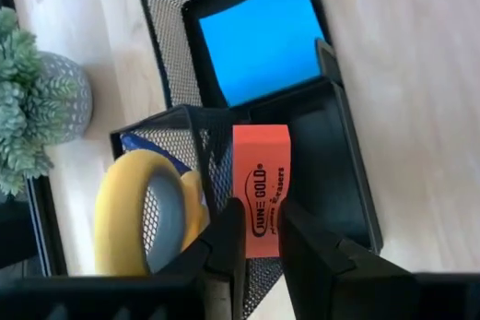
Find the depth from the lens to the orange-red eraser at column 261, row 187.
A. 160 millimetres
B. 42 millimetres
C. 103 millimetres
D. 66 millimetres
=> C
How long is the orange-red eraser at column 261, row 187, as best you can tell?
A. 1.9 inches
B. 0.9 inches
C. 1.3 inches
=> A
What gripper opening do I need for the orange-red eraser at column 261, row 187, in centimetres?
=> 1.9 centimetres.
